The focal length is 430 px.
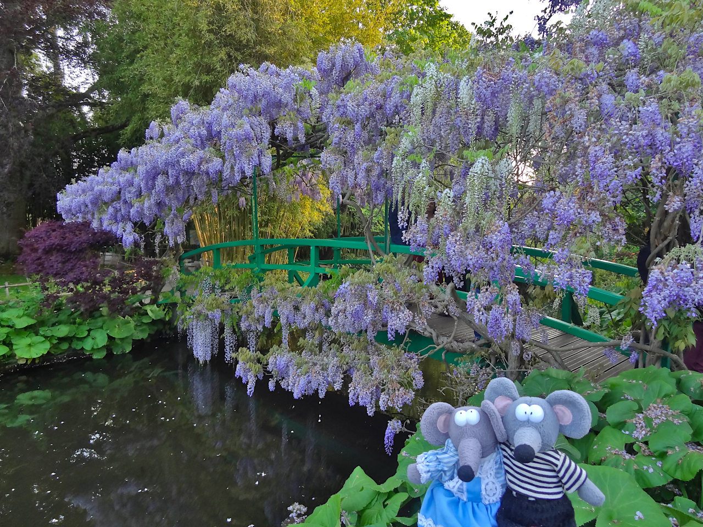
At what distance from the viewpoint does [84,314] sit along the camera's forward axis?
19.5 feet

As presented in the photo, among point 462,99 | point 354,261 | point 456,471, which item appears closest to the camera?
point 456,471

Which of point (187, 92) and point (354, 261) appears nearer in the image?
point (354, 261)

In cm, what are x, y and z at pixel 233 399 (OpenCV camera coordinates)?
(-133, 154, 486)

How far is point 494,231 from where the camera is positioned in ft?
7.41

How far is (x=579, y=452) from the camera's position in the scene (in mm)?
2074

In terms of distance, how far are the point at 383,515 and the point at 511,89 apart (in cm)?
246

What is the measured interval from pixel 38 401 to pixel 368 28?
8.52m

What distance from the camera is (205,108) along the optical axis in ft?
15.4

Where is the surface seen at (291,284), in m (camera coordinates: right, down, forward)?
(-0.64, 0.22, 4.56)

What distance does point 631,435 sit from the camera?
6.56 ft

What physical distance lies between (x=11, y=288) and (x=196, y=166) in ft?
16.8

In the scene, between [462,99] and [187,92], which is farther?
[187,92]

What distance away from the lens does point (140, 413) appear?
14.7ft

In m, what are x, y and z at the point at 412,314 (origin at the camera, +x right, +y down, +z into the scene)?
(0.45, 0.38, 3.18)

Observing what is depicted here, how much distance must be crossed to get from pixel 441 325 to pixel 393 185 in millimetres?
1562

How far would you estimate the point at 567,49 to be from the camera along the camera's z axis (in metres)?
2.63

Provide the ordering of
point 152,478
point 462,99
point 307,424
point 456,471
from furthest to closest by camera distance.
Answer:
point 307,424 → point 152,478 → point 462,99 → point 456,471

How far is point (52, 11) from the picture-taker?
889 centimetres

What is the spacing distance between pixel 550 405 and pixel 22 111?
1077cm

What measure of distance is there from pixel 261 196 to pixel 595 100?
5.80 meters

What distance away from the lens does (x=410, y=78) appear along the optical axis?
304cm

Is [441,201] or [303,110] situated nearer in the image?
[441,201]
